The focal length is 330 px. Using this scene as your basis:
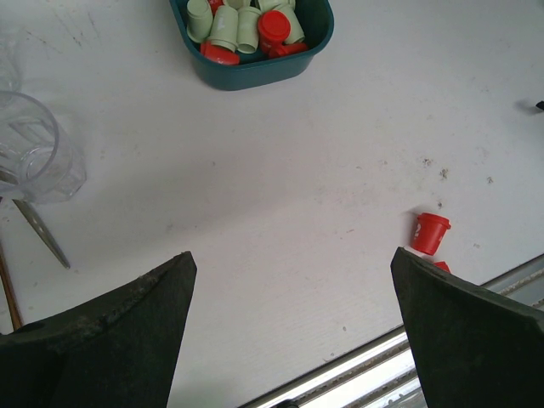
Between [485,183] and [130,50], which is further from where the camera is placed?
[485,183]

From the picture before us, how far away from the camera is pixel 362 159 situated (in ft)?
1.312

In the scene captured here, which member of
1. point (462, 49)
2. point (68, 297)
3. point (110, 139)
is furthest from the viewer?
point (462, 49)

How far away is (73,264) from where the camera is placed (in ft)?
1.074

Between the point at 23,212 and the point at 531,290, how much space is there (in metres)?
0.574

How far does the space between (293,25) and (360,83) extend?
10.9 cm

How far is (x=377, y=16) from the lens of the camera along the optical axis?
451 millimetres

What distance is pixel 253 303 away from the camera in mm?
348

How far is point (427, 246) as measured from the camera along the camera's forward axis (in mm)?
366

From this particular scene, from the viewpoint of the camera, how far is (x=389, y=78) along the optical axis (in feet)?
1.410

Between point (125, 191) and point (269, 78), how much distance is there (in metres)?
0.202

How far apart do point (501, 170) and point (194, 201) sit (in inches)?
15.33

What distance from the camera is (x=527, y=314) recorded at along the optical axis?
0.069 meters

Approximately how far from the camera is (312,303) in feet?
1.174

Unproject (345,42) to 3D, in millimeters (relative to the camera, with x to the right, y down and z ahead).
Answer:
(95, -213, 431)

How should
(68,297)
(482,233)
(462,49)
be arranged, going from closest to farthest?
(68,297), (482,233), (462,49)

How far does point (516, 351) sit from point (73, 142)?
39.7 cm

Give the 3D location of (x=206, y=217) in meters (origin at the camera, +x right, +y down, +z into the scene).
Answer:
(-0.071, 0.013, 0.358)

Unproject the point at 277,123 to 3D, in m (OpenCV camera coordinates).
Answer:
(0.006, -0.096, 0.392)

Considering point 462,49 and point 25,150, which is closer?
point 25,150

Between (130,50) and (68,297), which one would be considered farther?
(130,50)

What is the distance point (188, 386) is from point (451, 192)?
370 millimetres

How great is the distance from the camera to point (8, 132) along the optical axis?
0.300 m
